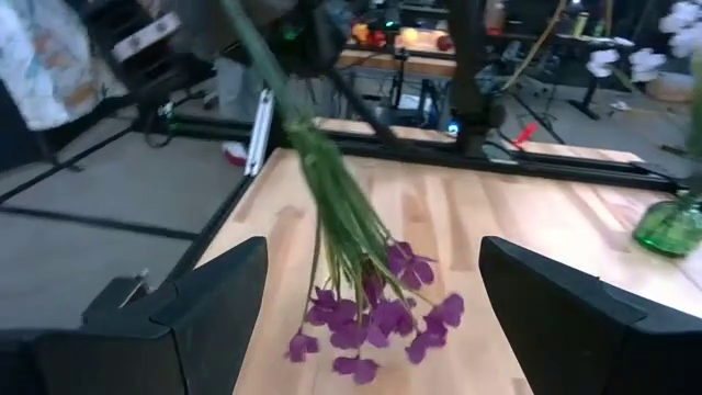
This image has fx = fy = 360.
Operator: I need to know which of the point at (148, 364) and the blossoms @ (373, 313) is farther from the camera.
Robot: the blossoms @ (373, 313)
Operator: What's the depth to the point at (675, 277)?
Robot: around 43.7 centimeters
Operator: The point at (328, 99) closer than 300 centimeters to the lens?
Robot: yep
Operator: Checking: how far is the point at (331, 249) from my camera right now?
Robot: around 22.9 centimeters
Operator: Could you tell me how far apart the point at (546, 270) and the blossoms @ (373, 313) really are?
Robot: around 16.8 centimeters
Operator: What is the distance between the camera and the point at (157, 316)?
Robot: around 6.1 centimeters
